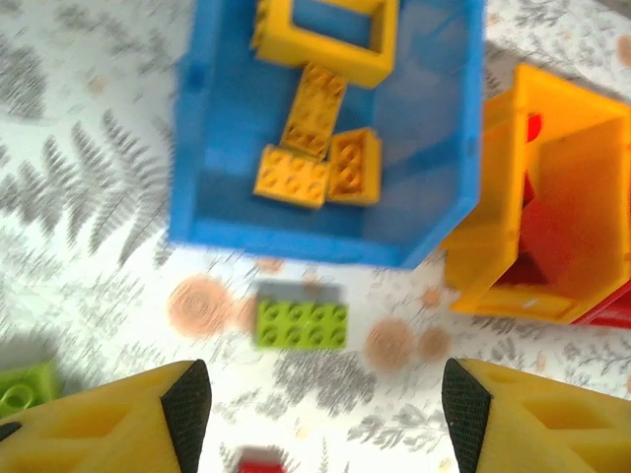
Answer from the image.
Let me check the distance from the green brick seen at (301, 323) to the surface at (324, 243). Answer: Best guess: 6.4 centimetres.
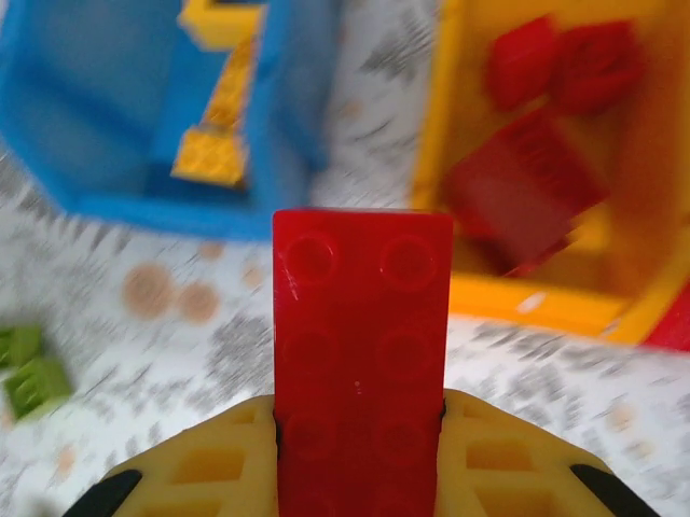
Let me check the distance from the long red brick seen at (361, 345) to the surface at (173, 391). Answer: Best guess: 25.4 centimetres.
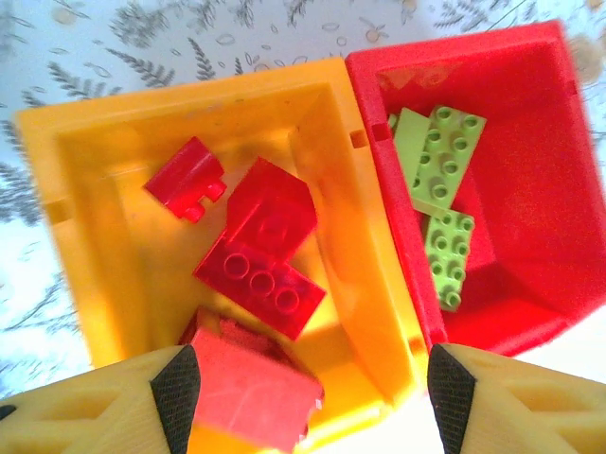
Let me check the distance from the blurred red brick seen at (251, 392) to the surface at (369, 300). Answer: Best guess: 6.5 centimetres.
